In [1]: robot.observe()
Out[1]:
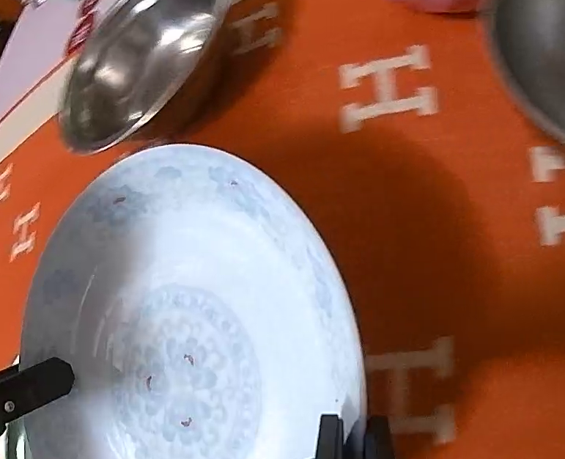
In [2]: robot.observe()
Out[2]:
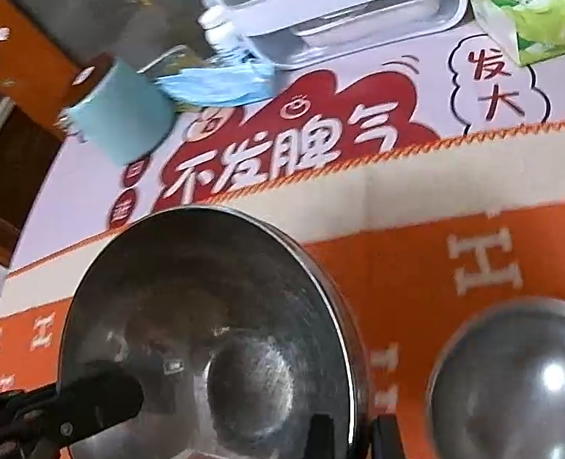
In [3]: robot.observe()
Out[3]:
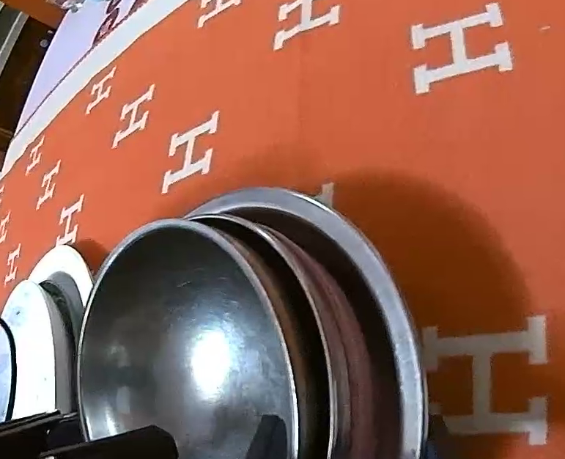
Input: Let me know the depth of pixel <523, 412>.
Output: about 0.124 metres
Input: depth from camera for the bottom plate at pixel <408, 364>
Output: about 0.107 metres
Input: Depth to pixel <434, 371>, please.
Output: about 0.149 metres
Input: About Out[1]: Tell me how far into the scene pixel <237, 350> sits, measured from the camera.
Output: about 0.158 metres
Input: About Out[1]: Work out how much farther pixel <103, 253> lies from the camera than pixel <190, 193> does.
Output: about 0.028 metres
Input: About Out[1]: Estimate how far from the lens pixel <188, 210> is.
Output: about 0.177 metres
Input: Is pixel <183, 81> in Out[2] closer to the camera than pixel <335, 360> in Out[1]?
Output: no
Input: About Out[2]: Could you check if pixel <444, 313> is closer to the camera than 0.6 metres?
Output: yes
